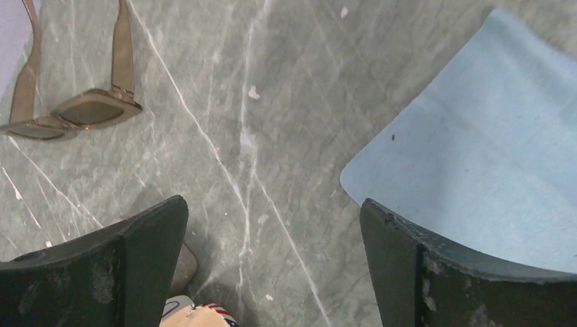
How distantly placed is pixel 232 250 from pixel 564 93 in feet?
0.692

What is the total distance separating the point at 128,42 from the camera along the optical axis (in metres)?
0.244

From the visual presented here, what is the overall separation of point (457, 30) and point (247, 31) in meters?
0.130

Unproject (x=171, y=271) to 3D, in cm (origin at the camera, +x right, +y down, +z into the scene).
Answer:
(-5.0, 4.6, 12.7)

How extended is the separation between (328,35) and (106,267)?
0.170 m

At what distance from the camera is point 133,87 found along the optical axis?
9.48 inches

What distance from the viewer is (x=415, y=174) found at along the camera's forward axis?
0.560 ft

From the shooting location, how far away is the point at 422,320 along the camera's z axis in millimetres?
82

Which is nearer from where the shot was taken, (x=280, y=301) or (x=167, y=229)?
(x=167, y=229)

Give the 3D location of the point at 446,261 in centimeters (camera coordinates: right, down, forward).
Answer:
(3.8, 2.4, 7.3)

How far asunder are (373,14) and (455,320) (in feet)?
0.543

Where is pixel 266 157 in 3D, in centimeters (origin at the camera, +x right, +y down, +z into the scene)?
(-1.5, -0.4, 20.7)

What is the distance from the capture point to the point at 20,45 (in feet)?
1.033

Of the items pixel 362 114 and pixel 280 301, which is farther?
pixel 280 301

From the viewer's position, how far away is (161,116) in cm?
24.3

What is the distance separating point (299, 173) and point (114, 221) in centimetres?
18.3

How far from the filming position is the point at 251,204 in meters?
0.212

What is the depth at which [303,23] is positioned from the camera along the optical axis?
0.639ft

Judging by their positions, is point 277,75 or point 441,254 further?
point 277,75

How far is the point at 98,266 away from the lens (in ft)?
0.253

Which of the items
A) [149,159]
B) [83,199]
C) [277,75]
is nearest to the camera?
[277,75]

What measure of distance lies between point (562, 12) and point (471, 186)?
0.091 metres

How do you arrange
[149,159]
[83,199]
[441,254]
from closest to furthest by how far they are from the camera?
[441,254], [149,159], [83,199]
